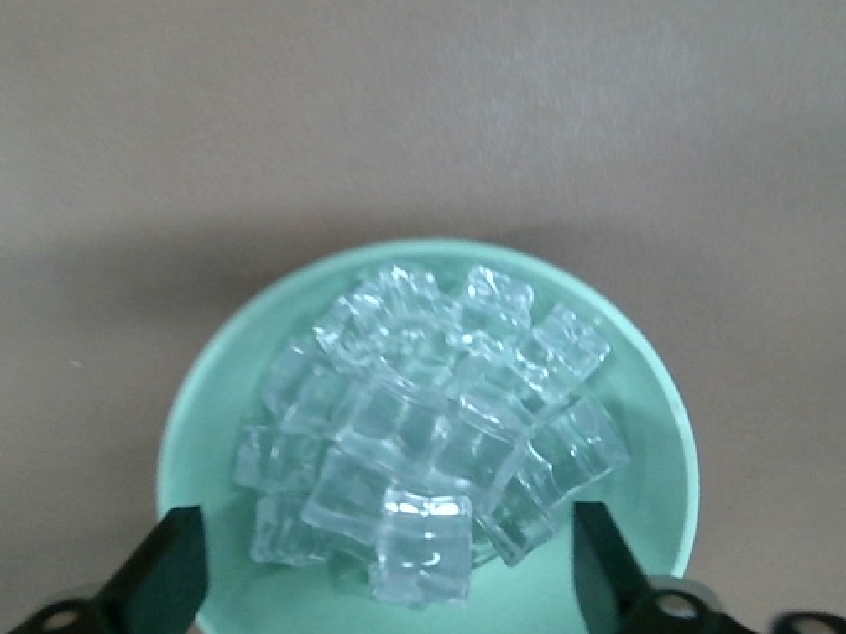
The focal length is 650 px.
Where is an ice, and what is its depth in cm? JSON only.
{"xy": [422, 566], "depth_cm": 19.0}
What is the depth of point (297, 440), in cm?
18.4
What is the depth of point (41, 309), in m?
0.208
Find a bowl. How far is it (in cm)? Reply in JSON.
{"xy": [284, 624], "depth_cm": 18.1}
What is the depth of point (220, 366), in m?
0.163
